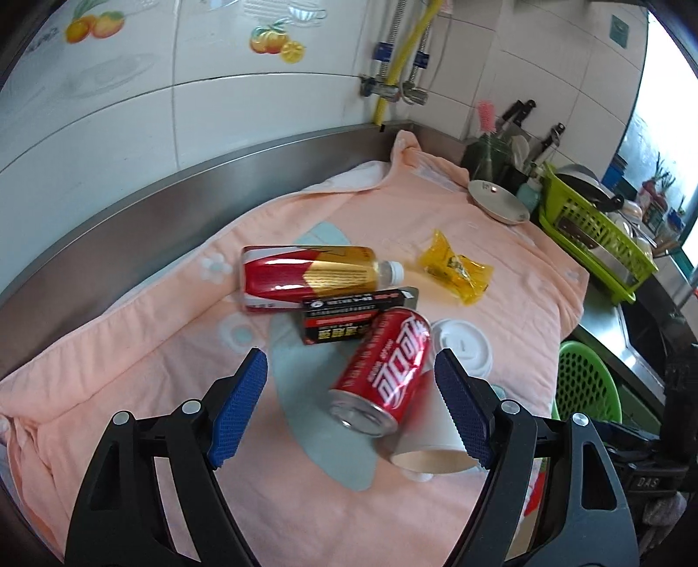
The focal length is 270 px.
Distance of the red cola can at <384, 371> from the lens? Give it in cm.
Approx. 19.5 cm
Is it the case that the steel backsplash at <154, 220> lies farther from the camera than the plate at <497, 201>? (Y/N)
N
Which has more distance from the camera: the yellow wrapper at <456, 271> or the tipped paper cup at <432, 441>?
The yellow wrapper
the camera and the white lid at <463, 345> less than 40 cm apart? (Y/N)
Y
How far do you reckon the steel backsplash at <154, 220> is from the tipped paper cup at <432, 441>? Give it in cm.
Approx. 34.0 cm
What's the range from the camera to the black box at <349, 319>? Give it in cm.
Approx. 26.2 cm
